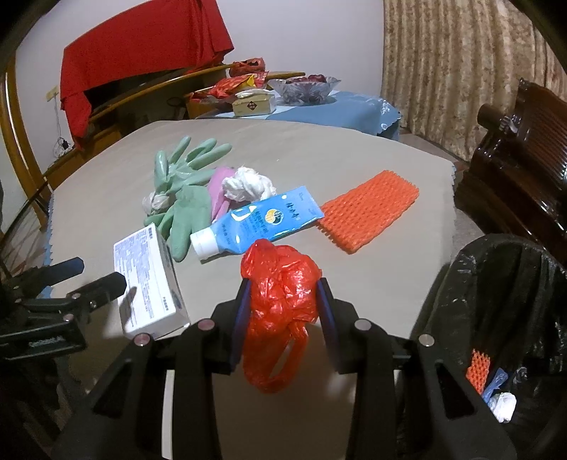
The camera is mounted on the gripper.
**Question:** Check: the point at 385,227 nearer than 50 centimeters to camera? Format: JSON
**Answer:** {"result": true}

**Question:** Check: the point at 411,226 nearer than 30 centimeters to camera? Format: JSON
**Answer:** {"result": true}

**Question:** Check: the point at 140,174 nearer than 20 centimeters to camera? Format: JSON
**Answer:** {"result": false}

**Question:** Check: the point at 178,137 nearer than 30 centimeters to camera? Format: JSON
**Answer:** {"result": false}

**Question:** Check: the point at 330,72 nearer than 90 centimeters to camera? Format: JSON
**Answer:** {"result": false}

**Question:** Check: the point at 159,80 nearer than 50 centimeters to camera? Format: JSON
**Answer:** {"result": false}

